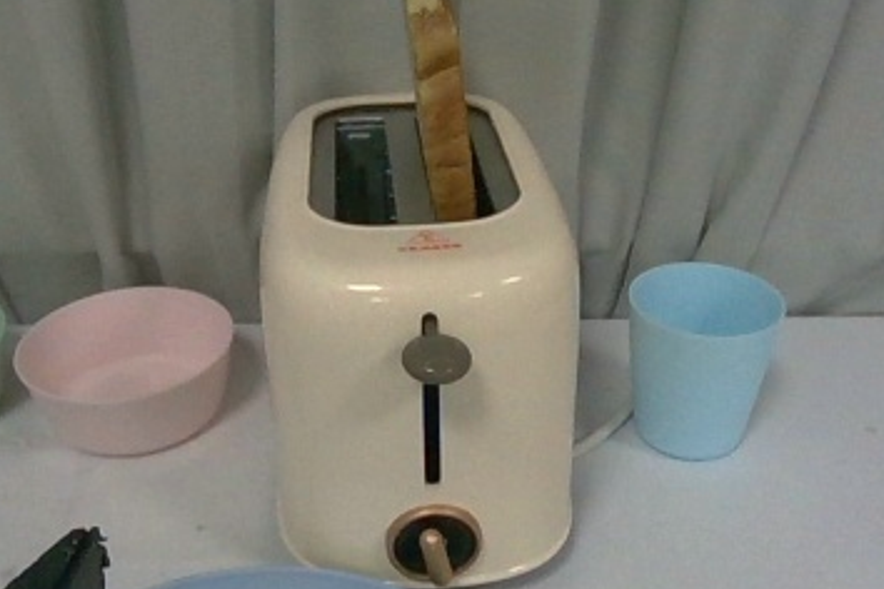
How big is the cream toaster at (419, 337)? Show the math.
Real size ≈ 19.6 cm
Edges: (419, 150), (419, 587)
Apparent size = 587 - 150 = 437 px
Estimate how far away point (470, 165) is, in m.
0.420
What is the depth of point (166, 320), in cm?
59.3
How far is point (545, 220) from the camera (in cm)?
39.6
